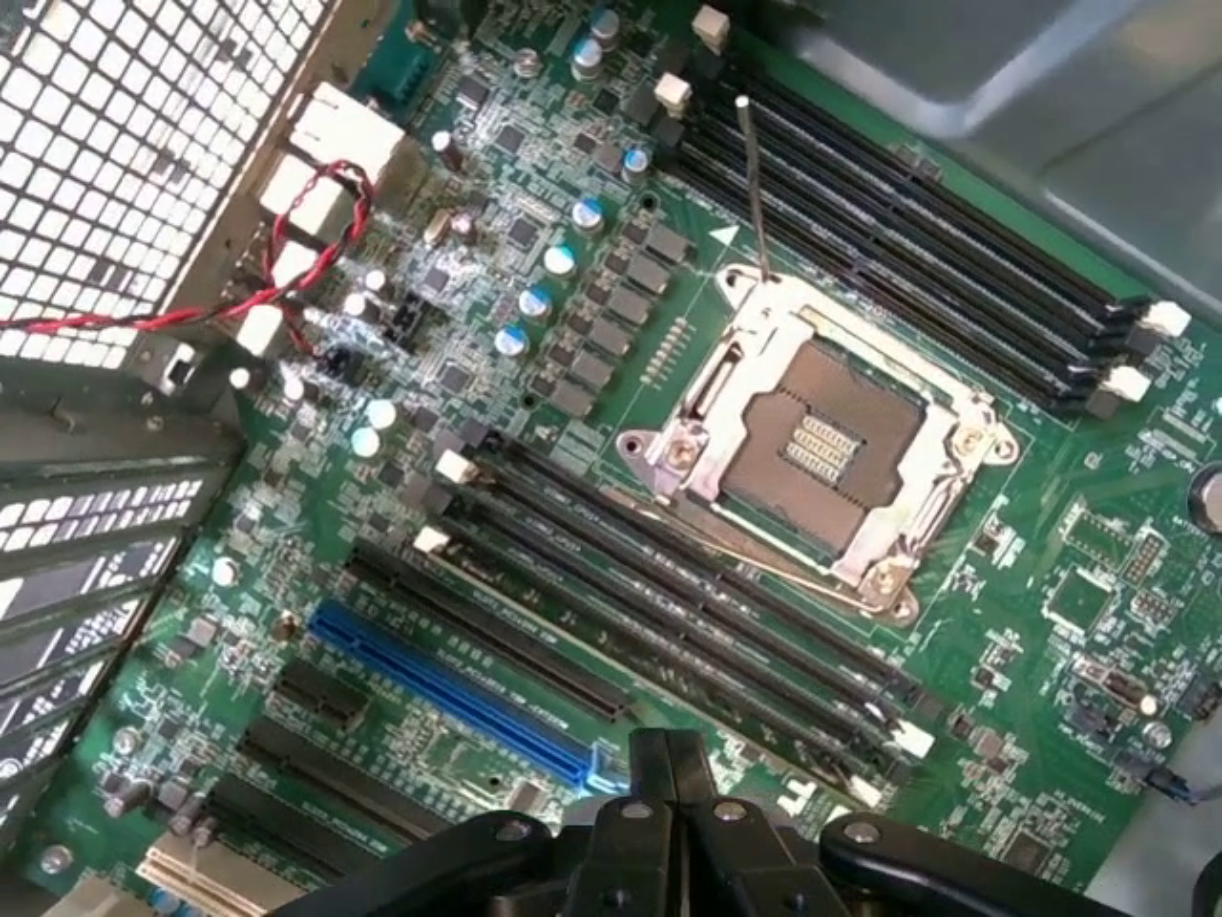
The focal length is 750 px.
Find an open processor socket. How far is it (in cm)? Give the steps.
Pixel: (823, 449)
Endpoints: (697, 375), (940, 526)
Span in the image = sqrt((940 - 697)^2 + (526 - 375)^2) = 286 px
Physical span ≈ 8.4 cm
Depth = focal length * physical span / span in the image = 750 * 8.4 / 286 = 22.0 cm
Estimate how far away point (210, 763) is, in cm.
22.2
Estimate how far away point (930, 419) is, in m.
0.216
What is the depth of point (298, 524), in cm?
21.9
